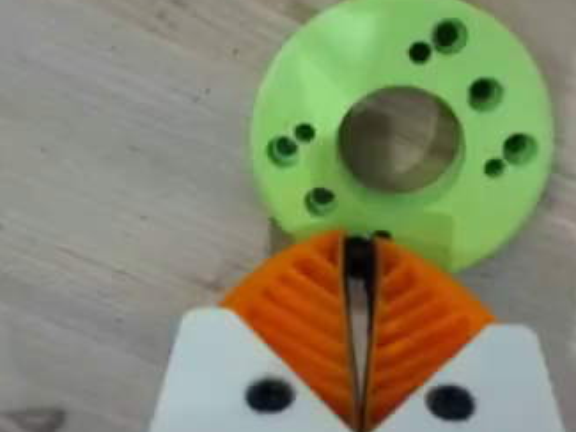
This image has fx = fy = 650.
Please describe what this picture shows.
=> The picture shows a gripper with ribbed orange fingers on white mounts in front of a lime-green ring with several holes, which rests on a pale, wood-like surface.
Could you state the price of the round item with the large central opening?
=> Its price cannot be determined from the photo.
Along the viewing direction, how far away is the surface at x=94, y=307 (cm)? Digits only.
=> 24.5
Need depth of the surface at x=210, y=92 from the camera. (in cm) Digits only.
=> 21.3
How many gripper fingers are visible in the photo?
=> Two gripper fingers.
